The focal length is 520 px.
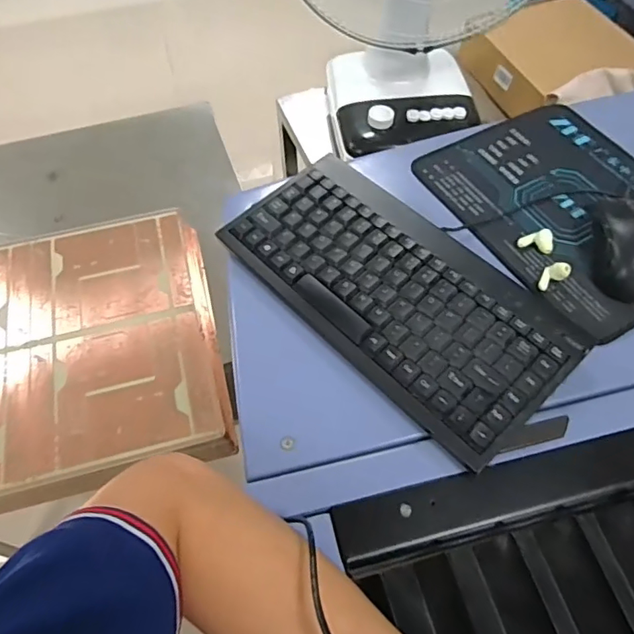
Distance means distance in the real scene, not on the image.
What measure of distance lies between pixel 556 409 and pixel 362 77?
0.795 meters

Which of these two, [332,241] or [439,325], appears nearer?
[439,325]

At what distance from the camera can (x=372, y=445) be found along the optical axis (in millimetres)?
391

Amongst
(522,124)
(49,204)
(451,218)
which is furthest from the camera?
(49,204)

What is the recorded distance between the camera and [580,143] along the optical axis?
557 mm

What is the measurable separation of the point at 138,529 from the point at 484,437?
9.17 inches

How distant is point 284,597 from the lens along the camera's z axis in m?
0.277

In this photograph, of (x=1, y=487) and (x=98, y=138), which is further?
(x=98, y=138)

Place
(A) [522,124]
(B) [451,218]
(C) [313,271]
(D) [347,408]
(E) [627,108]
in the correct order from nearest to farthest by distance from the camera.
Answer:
(D) [347,408]
(C) [313,271]
(B) [451,218]
(A) [522,124]
(E) [627,108]

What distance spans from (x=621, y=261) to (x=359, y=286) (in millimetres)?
226

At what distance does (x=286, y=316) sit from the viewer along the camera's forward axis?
1.411 ft

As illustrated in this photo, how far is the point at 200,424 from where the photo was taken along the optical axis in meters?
0.634

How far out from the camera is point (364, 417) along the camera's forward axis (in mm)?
399

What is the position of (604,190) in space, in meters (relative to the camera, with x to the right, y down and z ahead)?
(0.282, -0.123, 0.515)

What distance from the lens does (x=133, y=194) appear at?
93.2 centimetres

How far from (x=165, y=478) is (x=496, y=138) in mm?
475

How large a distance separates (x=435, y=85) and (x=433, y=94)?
1.8 centimetres

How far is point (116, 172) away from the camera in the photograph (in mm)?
938

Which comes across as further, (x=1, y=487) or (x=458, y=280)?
(x=1, y=487)

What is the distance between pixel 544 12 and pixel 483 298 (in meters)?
1.008

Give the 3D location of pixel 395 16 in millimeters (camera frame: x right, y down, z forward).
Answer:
(130, -501, 872)

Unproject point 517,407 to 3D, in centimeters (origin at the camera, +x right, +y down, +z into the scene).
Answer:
(14.4, 6.5, 37.5)

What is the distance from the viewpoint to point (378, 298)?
1.397 ft
